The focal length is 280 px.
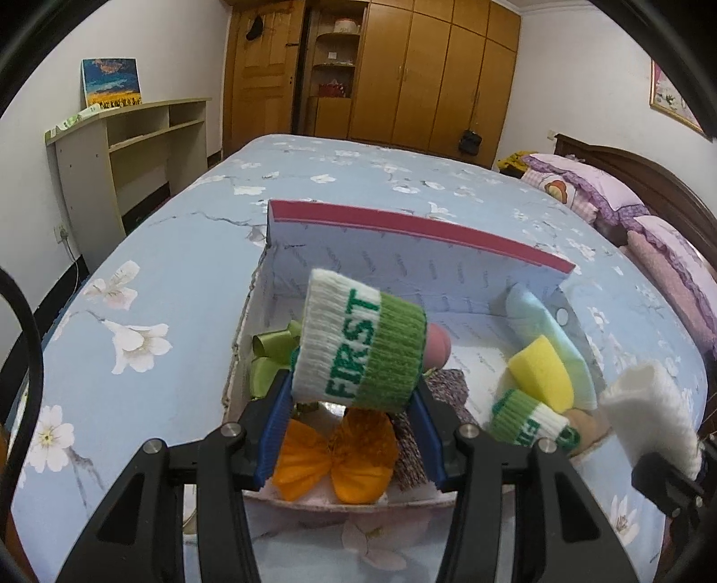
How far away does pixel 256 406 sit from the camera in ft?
0.296

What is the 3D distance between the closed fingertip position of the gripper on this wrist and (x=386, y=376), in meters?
0.036

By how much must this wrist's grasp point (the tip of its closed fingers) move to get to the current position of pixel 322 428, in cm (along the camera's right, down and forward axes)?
(-1.4, 3.9, 2.5)

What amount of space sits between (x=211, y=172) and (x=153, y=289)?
49.4 centimetres

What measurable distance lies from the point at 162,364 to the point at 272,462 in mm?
144

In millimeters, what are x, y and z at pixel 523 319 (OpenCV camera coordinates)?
(152, 11, 202)

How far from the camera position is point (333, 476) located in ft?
0.406

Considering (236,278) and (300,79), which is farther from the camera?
(300,79)

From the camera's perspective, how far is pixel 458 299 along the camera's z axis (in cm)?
24.1

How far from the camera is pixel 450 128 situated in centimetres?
220.8

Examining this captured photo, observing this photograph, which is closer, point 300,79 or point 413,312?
point 413,312

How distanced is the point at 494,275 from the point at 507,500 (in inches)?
7.26

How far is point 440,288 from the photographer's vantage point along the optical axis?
230mm

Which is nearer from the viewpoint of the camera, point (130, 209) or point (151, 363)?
point (151, 363)

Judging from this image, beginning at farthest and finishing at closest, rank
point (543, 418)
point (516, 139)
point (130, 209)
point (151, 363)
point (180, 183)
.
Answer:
point (516, 139)
point (180, 183)
point (130, 209)
point (151, 363)
point (543, 418)

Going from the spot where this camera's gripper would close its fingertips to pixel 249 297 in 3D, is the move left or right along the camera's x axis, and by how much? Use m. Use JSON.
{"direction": "left", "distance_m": 0.058}

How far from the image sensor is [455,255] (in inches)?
7.94

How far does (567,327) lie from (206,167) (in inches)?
83.63

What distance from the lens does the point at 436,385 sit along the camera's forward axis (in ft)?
0.506

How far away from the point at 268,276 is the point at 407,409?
13.8 cm

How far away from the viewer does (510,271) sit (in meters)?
0.210

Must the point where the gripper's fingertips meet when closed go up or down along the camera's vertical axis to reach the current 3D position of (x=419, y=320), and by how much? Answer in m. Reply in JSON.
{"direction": "up", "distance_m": 0.029}

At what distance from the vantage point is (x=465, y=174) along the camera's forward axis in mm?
936

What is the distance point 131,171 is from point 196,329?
1723 mm

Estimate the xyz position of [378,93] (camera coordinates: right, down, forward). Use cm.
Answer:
(30.0, -199.3, 199.5)

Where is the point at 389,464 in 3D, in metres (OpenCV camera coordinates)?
(0.021, 0.079, 0.120)

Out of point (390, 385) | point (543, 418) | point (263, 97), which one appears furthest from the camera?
point (263, 97)
